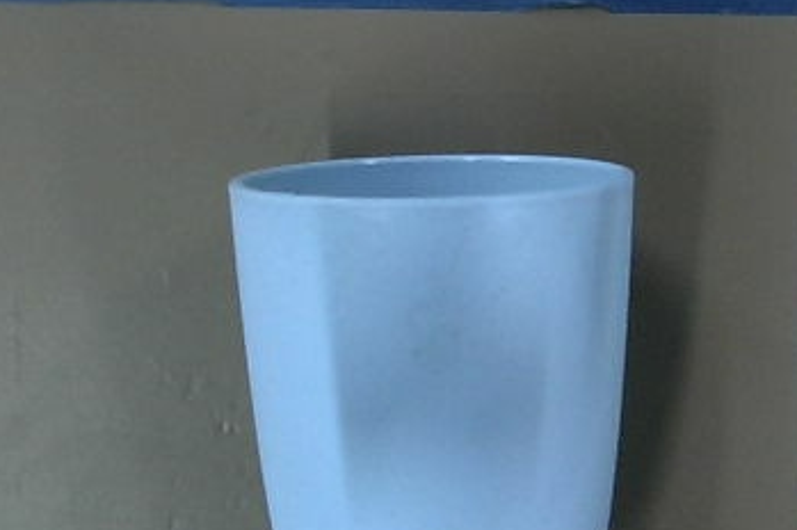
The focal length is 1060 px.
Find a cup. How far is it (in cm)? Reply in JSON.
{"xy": [435, 300], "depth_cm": 18.0}
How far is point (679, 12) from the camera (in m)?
0.25
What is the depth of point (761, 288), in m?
0.25
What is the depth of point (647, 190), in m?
0.25
